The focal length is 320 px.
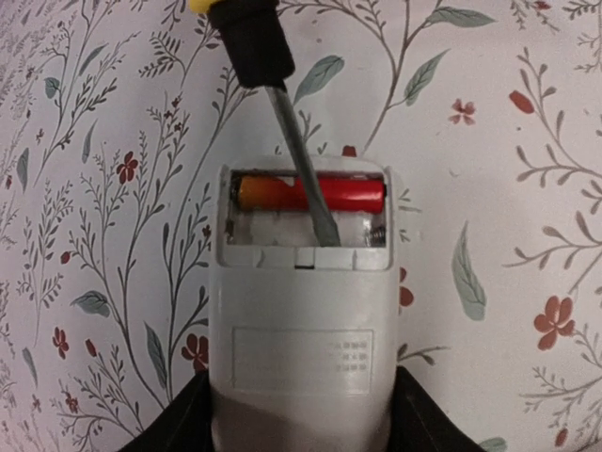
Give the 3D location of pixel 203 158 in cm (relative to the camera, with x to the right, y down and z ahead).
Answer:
(-3.8, -2.5, 12.2)

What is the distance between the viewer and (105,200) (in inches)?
5.30

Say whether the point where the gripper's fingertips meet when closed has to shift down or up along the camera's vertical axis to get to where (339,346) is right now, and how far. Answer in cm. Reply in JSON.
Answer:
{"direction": "up", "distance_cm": 2.0}

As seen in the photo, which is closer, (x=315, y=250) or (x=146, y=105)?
(x=315, y=250)

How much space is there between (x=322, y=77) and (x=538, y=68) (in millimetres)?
89

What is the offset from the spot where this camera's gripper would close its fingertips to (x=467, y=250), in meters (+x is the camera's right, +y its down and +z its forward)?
(0.054, -0.043, 0.001)

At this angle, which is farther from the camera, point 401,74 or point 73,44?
point 73,44

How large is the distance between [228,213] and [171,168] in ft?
0.173

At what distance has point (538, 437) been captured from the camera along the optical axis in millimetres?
77

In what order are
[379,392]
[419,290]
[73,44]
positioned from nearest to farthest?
[379,392] < [419,290] < [73,44]

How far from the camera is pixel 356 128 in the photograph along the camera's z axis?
0.108 meters

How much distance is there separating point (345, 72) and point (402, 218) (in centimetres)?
5.9

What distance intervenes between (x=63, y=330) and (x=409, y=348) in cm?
16.9

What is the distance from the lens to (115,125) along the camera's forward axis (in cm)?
13.9

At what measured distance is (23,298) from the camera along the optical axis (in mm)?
148

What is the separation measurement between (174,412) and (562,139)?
0.151 meters

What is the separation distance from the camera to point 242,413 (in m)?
0.078

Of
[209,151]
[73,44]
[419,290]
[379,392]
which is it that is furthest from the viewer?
[73,44]

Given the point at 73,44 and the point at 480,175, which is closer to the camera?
the point at 480,175

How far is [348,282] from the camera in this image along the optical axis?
82 millimetres

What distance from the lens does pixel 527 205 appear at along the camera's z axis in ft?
0.296

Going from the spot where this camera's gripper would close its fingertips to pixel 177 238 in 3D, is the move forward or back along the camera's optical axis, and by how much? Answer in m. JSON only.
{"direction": "forward", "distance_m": 0.027}

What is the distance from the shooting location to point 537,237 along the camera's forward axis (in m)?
0.088

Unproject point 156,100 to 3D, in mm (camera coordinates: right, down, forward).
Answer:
(-67, -57, 134)

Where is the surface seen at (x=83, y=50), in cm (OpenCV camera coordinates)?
(-14.5, -11.5, 16.1)

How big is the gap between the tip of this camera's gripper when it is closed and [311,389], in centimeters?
1.8

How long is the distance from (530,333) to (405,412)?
0.183 feet
